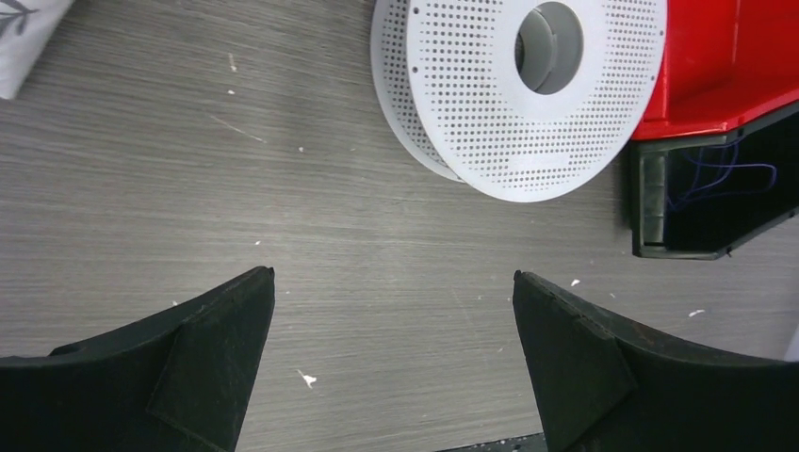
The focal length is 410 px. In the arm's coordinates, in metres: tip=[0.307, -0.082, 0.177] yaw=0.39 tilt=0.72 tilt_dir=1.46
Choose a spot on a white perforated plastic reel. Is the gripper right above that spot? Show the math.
White perforated plastic reel: at (530, 126)
Where the gripper would land: (308, 200)
Offset right in the image ~ 0.134 m
Offset up in the image ~ 0.052 m
Image right, in the arm's axes = (cos(yaw), sin(yaw)) = (cos(0.39), sin(0.39)) = (0.925, 0.380)
Image up, in the arm's axes = (-sin(yaw), cos(yaw)) = (-0.380, 0.925)
Move = offset right * image right + offset up * image up = 0.134 * (0.925, 0.380) + 0.052 * (-0.380, 0.925) = (0.104, 0.099) m
New position = tip + move = (0.307, -0.082) + (0.104, 0.099) = (0.411, 0.017) m
Length of the move = sqrt(0.104**2 + 0.099**2) = 0.144 m
Lined up (within 0.02 m)? 0.144 >= 0.02, so no
